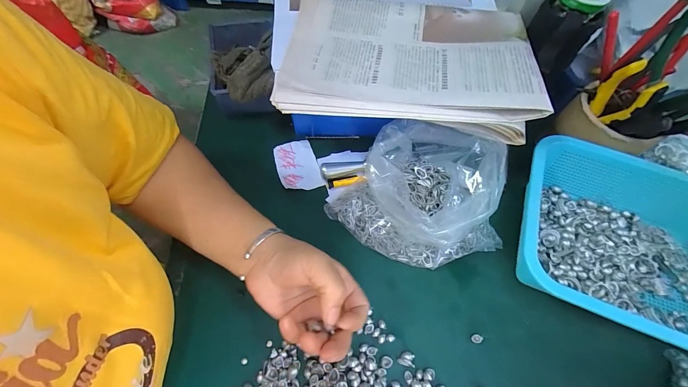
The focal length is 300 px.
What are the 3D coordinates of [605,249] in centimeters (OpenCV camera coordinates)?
(30.2, 6.5, 34.5)

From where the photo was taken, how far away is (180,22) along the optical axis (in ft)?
6.828

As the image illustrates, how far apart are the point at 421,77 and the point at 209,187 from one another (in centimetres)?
25.0

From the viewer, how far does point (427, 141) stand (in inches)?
14.57

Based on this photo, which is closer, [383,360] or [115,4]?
[383,360]

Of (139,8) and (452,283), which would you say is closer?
(452,283)

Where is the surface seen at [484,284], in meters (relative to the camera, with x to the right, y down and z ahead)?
(0.158, 0.102, 0.336)

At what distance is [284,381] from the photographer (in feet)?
0.911

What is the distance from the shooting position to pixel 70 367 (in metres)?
0.164

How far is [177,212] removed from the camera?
27.6 centimetres

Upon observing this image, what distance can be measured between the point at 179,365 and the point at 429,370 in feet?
0.795

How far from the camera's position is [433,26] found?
37.5 cm

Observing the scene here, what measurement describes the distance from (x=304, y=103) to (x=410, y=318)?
0.253 meters

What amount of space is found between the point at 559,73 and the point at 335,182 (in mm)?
320

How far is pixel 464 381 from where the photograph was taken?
290mm

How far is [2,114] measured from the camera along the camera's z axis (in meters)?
0.140

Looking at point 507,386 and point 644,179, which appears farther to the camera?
point 644,179

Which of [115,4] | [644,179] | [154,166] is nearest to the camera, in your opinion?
[154,166]

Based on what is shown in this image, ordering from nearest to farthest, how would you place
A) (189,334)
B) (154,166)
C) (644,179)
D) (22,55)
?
(22,55) → (154,166) → (189,334) → (644,179)

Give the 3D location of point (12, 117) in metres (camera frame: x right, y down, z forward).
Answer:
(-0.159, -0.036, 0.143)

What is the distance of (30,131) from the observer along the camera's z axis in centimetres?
15.1

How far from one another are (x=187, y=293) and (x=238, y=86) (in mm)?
250

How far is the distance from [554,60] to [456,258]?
0.817 ft
